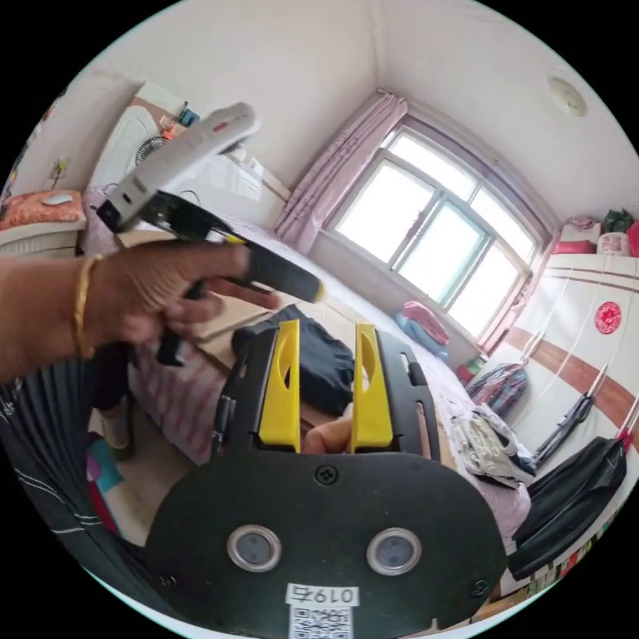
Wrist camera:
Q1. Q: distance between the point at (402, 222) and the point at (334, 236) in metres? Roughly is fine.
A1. 1.0 meters.

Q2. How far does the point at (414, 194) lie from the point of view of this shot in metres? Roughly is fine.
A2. 2.4 meters.

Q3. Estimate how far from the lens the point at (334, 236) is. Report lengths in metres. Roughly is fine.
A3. 2.6 meters.

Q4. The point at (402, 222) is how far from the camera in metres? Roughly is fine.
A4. 2.5 meters.

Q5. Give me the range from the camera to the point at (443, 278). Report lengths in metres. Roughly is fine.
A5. 2.5 meters.

